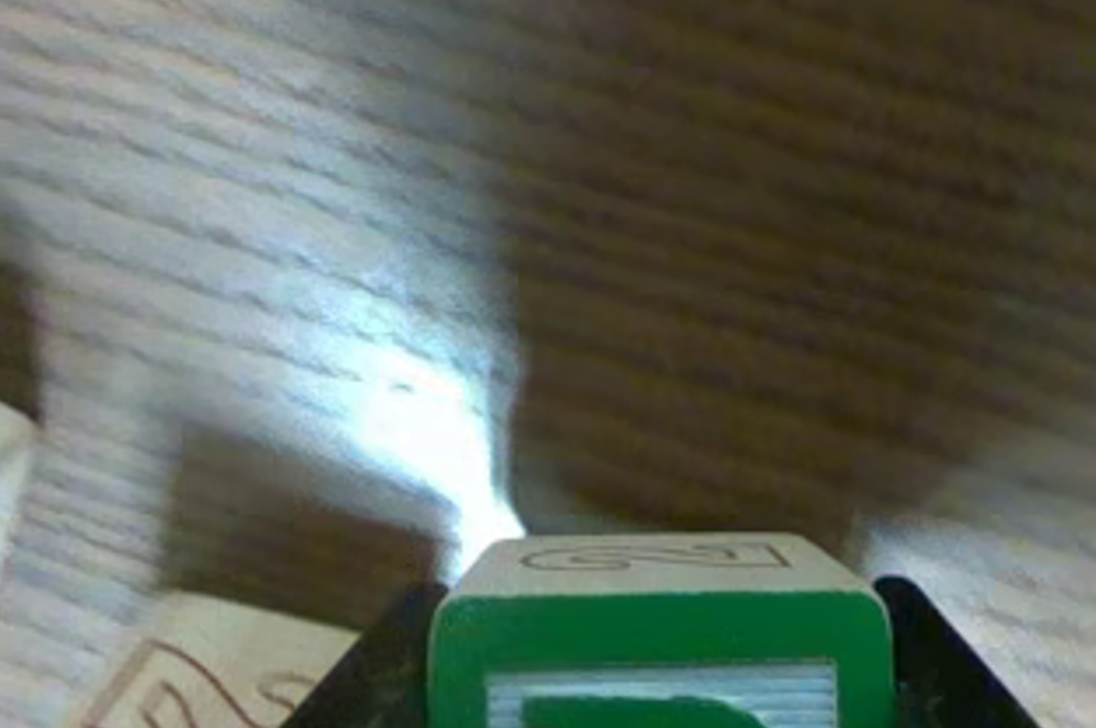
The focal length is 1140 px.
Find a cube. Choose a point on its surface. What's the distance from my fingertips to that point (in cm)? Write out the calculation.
Where the fingertips would meet: pixel (628, 653), depth ≈ 9.5 cm
Cube: pixel (656, 666), depth ≈ 7.3 cm
Forward = object depth − fingertip depth = 7.3 − 9.5 = -2.2 cm
Right of the fingertips ≈ 0.2 cm
Down from the fingertips ≈ -0.7 cm
Total distance = √(forward² + right² + down²) = √((-2.2)² + 0.2² + (-0.7)²) = 2.3 cm
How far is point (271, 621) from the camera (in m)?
0.11
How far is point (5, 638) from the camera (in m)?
0.12
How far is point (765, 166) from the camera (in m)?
0.10
